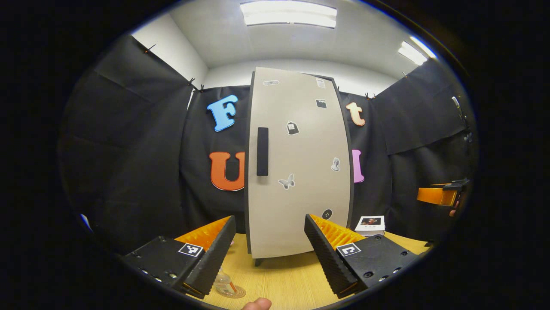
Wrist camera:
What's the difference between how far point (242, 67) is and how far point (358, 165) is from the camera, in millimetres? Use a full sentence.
Taking point (358, 165) as the reference, point (242, 67) is farther away by 593 mm.

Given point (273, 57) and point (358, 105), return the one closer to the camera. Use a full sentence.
In the depth comparison of point (273, 57) and point (358, 105), the closer one is point (358, 105).

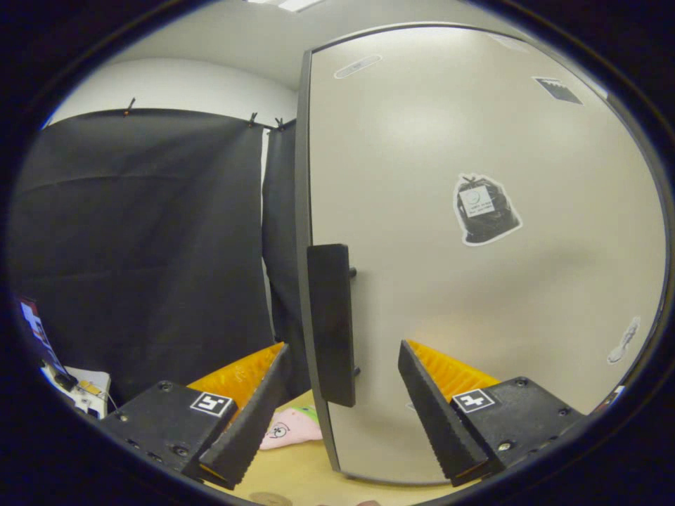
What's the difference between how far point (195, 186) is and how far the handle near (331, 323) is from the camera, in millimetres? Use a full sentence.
Taking the handle near (331, 323) as the reference, point (195, 186) is farther away by 580 mm.

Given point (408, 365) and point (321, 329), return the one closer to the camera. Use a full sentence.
In the depth comparison of point (408, 365) and point (321, 329), the closer one is point (408, 365).

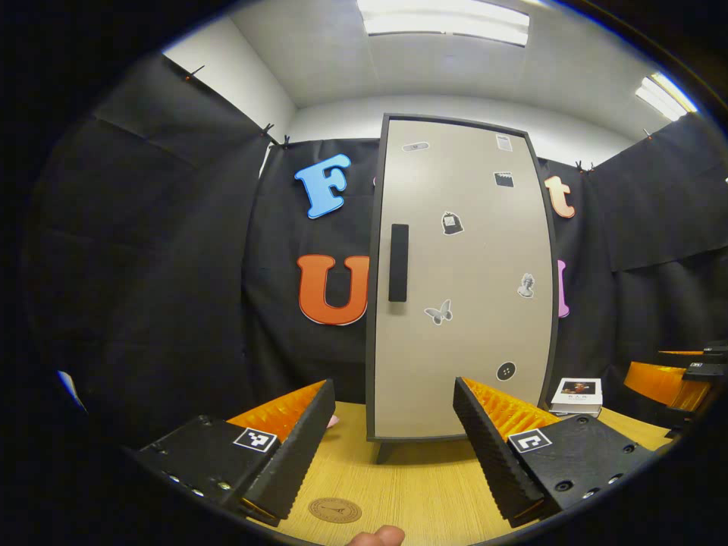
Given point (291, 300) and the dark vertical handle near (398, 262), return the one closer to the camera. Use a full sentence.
In the depth comparison of point (291, 300) and the dark vertical handle near (398, 262), the closer one is the dark vertical handle near (398, 262).

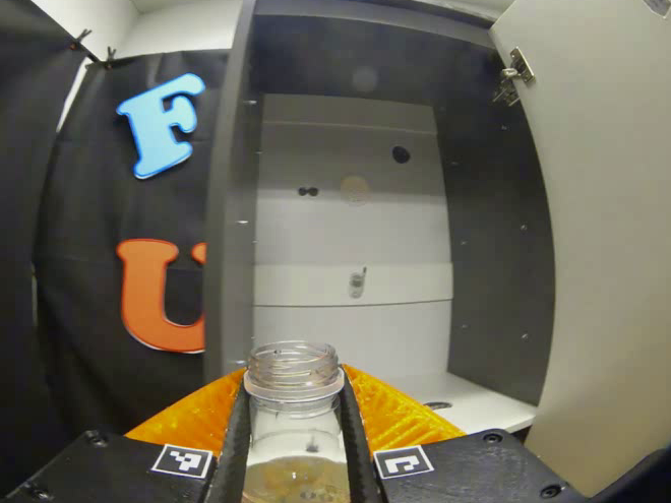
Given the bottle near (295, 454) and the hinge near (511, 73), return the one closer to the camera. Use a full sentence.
In the depth comparison of the bottle near (295, 454) and the hinge near (511, 73), the closer one is the bottle.

